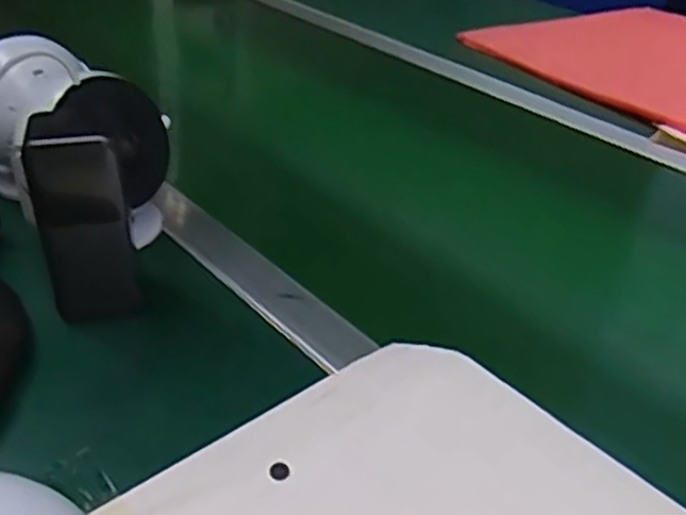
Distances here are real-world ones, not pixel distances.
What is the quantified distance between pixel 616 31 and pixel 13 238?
90.3 cm

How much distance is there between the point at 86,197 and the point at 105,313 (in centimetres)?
8.2

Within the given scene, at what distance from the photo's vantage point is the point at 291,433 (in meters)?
0.427

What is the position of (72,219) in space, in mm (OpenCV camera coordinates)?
(-167, -23, 475)

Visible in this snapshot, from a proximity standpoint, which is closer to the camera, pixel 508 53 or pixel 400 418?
pixel 400 418

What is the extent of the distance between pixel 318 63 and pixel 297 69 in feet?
0.566

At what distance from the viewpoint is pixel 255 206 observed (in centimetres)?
202.5

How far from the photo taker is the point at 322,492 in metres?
0.399

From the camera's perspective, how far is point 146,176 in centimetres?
56.1

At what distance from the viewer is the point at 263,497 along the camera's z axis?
394 millimetres

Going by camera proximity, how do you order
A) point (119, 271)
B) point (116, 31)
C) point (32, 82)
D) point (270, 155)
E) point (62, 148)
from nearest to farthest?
1. point (62, 148)
2. point (119, 271)
3. point (32, 82)
4. point (116, 31)
5. point (270, 155)

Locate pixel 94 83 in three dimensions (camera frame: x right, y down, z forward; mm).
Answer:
(-173, -121, 534)

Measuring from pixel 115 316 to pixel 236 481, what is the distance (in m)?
0.161

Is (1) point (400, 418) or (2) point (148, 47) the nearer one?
(1) point (400, 418)

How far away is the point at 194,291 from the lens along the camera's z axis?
0.537 metres

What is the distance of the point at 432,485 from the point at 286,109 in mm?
1652

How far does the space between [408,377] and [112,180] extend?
8.38 inches

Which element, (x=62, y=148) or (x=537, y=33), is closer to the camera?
(x=62, y=148)

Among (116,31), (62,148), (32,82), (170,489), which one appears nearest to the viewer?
(170,489)

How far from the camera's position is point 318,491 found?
1.310ft

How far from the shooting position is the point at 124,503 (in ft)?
1.280

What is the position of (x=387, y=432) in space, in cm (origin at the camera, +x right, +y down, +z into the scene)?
(2.5, 9.7, 42.5)

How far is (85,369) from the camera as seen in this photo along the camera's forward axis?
18.31 inches
